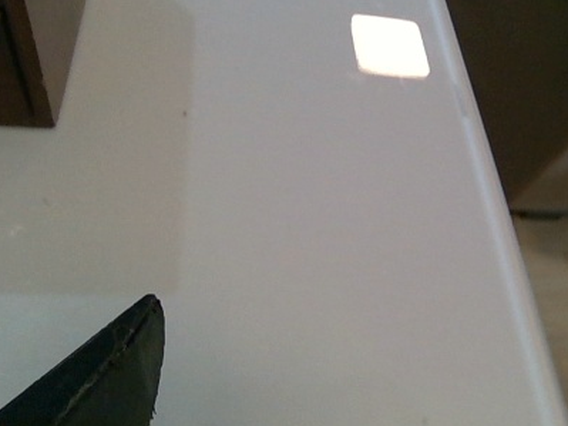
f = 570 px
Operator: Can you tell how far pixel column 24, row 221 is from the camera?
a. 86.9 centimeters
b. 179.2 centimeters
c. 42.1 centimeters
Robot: c
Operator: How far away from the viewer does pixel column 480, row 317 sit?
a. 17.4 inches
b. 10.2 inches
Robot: a
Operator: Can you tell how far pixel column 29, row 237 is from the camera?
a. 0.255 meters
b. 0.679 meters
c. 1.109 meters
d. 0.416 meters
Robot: d
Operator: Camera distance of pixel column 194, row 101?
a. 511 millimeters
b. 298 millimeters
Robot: a
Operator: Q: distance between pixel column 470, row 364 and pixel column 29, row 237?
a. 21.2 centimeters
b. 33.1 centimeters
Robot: b
